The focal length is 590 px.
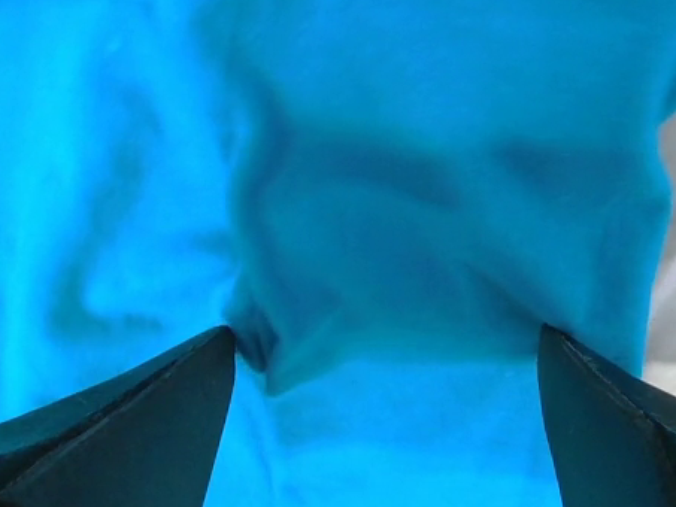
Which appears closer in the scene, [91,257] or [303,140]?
[303,140]

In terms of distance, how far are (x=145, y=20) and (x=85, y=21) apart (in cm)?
1.4

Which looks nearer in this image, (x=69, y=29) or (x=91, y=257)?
(x=69, y=29)

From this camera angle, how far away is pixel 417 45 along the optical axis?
0.382 feet

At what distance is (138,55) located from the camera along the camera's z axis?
13.2cm

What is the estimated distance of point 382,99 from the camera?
0.401 feet

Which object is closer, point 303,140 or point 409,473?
point 303,140

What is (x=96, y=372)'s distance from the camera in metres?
0.17

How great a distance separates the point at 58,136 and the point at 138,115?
21mm

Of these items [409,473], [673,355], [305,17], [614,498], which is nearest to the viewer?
[614,498]

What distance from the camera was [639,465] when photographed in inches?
3.09

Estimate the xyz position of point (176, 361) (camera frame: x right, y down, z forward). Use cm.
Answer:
(-3.2, 2.2, 12.1)

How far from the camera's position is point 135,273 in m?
0.16

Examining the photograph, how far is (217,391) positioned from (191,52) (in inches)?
2.94

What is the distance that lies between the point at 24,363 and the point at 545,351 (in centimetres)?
14.6

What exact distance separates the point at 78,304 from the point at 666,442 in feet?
0.47

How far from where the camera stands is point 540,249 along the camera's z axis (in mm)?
127

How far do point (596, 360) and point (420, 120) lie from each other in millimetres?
61

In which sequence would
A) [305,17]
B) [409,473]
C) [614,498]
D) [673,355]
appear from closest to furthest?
1. [614,498]
2. [305,17]
3. [673,355]
4. [409,473]

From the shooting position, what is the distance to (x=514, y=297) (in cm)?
13.6

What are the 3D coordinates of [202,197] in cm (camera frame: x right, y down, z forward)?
(-3.2, -1.3, 14.3)

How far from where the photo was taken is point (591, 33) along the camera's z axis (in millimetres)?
108

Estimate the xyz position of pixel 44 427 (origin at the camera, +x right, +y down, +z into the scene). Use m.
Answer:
(-0.042, 0.025, 0.089)
